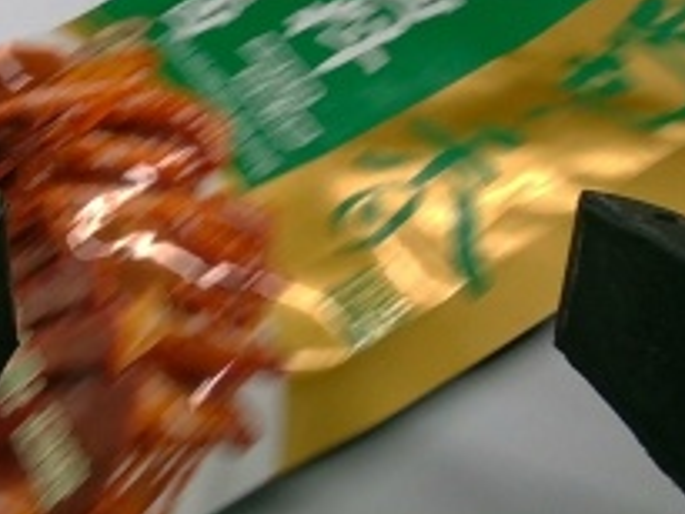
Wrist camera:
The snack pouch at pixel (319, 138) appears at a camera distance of 17 cm.
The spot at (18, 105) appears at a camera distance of 18 cm.
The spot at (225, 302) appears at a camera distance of 14 cm.
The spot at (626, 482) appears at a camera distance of 13 cm.
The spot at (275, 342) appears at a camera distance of 14 cm.
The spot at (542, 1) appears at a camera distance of 18 cm.
